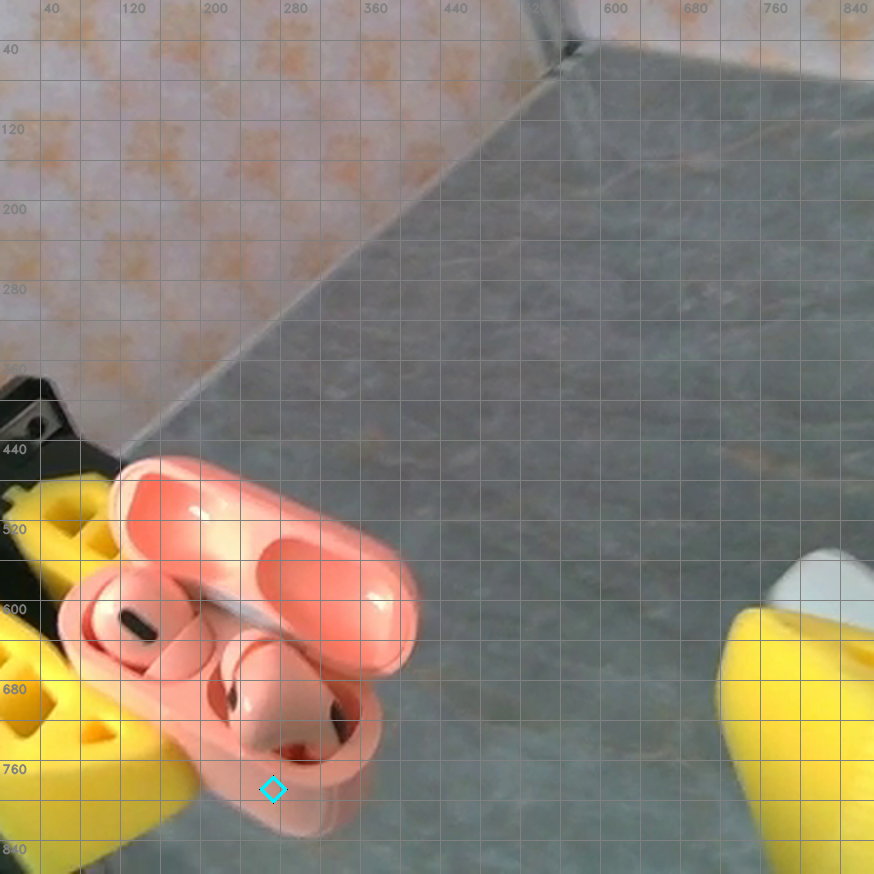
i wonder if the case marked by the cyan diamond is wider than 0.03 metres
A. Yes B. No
A

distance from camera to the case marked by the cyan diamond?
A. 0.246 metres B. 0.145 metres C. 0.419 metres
B

